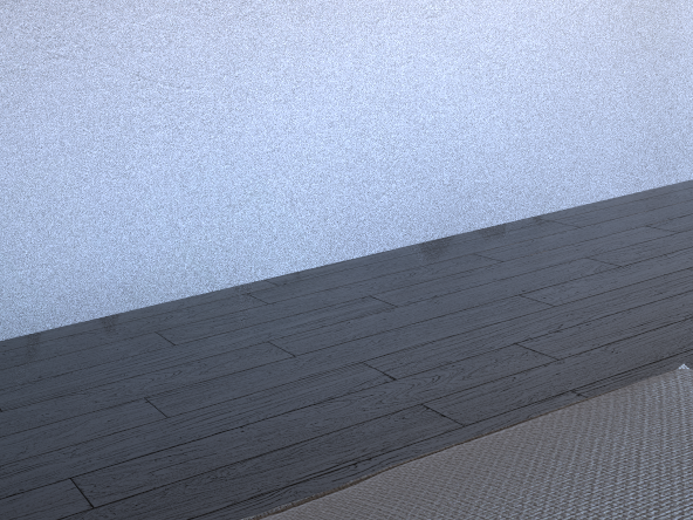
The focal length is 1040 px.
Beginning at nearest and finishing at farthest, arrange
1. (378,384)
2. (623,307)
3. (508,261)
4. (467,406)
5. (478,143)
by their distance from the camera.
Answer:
(467,406) → (378,384) → (623,307) → (508,261) → (478,143)

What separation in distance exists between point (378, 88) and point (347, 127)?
0.54ft

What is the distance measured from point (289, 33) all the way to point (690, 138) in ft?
5.78

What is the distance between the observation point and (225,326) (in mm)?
2755

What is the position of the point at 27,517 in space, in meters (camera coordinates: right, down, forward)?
(-0.55, 0.44, 1.78)

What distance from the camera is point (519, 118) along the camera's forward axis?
11.7 ft

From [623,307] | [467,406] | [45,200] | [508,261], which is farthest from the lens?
[508,261]

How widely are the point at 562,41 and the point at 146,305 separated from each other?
5.61 feet

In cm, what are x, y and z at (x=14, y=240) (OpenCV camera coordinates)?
(-89, -5, 279)

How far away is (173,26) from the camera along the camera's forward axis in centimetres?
291

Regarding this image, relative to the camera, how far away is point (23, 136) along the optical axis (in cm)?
276

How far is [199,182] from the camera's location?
9.94ft

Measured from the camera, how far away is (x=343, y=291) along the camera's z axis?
117 inches

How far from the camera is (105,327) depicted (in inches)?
112

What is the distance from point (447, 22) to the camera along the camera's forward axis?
11.0 ft

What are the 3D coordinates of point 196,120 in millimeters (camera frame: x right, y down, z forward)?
(-434, -403, 2993)

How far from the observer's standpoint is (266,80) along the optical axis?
3082 mm

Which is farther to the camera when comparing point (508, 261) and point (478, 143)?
point (478, 143)

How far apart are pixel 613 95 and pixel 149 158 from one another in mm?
1769

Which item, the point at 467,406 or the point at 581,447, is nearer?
the point at 581,447

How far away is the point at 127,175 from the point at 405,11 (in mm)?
1037

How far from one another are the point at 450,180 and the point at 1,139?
146 centimetres

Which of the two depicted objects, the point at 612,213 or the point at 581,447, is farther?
the point at 612,213
